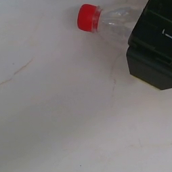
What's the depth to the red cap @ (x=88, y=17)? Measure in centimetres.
30.7 centimetres
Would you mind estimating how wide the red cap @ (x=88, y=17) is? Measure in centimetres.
2.4 centimetres
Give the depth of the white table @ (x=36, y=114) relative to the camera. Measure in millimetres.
305 millimetres
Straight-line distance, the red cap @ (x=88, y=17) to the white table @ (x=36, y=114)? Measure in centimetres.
12.6 centimetres
